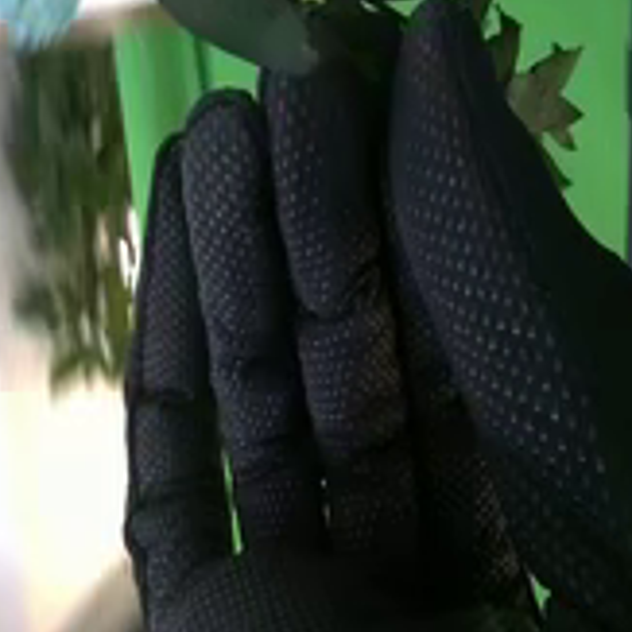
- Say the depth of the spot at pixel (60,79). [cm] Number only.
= 283.6
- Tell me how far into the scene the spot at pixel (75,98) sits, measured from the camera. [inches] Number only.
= 112.1
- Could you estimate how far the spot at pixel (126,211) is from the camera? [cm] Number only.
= 295.2
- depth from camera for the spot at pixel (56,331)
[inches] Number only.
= 118.1
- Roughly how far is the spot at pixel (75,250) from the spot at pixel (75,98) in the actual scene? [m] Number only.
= 0.534
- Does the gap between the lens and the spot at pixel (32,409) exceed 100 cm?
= yes
